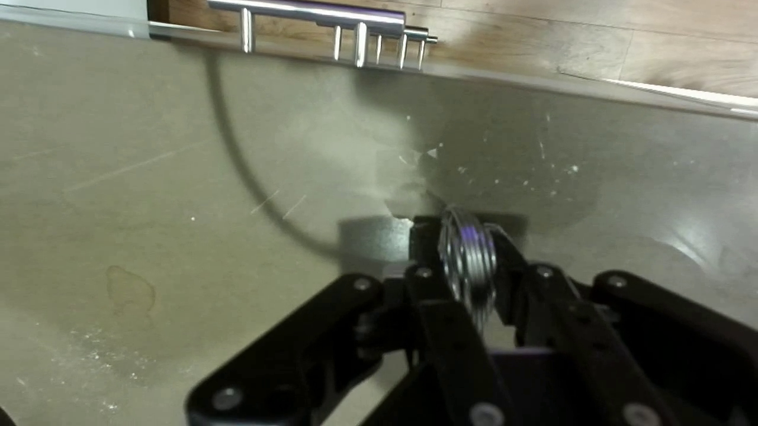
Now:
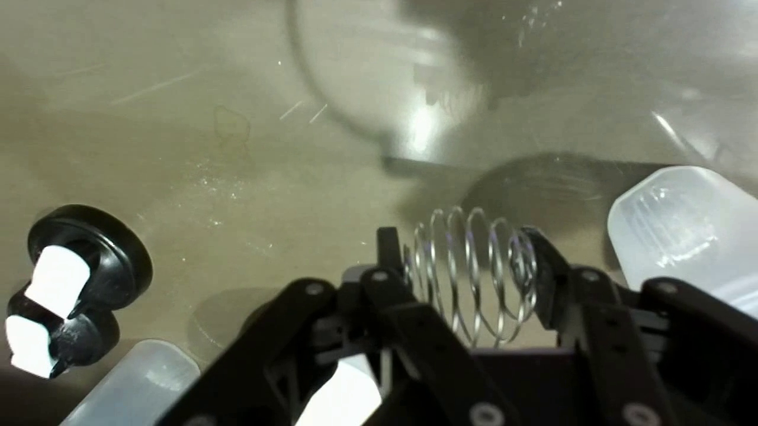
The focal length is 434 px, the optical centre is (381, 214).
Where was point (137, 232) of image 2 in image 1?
[8, 409]
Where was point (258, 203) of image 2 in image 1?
[167, 386]
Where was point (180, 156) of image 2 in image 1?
[63, 323]
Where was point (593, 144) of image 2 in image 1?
hidden
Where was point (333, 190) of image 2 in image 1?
hidden
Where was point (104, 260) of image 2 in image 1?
out of view
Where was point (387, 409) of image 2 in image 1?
on the gripper
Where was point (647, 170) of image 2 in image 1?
hidden
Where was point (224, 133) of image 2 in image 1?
[120, 299]
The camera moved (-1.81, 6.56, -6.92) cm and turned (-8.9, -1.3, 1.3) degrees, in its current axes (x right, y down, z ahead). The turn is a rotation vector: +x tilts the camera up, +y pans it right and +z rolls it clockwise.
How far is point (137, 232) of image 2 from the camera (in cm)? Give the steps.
In image 1: (8, 409)
Lens distortion: small
Corrected for the turn = (8, 409) rotated by (8.9, 1.3, -1.3) degrees = (48, 337)
Parallax in y = 337 - 232 = 105 px
Pixels from centre = 337 - 214 = 123 px
Depth = (focal length × move down - pixels from centre × move ahead) / parallax = (434 × 6.56 - 123 × (-6.92)) / 105 = (2847.04 - (-851.16)) / 105 = 3698.2 / 105 = 35.2 cm
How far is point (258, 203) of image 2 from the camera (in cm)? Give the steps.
In image 1: (167, 386)
Lens distortion: small
Corrected for the turn = (167, 386) rotated by (8.9, 1.3, -1.3) degrees = (192, 315)
Parallax in y = 315 - 203 = 112 px
Pixels from centre = 315 - 214 = 101 px
Depth = (focal length × move down - pixels from centre × move ahead) / parallax = (434 × 6.56 - 101 × (-6.92)) / 112 = (2847.04 - (-698.92)) / 112 = 3545.96 / 112 = 31.7 cm
